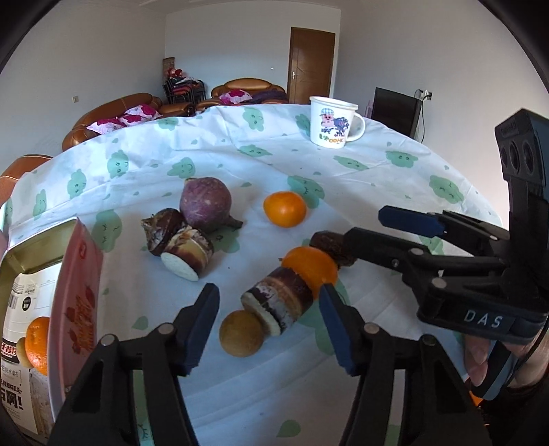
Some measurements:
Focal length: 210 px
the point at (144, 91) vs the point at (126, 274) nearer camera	point at (126, 274)
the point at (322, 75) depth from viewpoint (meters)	3.218
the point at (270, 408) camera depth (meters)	0.089
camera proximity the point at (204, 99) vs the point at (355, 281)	point at (355, 281)
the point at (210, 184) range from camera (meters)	0.168
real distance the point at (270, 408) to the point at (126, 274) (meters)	0.152
